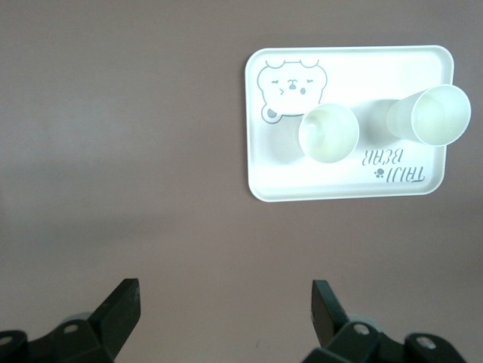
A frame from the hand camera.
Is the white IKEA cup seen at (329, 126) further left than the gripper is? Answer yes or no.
no

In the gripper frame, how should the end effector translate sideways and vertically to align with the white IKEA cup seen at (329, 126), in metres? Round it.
0.14 metres to the right, 0.12 metres up

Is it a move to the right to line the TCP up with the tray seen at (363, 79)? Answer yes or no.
yes

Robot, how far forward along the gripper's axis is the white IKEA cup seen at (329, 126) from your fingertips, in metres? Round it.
0.29 metres

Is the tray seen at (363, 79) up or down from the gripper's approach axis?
up

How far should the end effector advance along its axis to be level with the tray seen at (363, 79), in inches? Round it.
11 inches

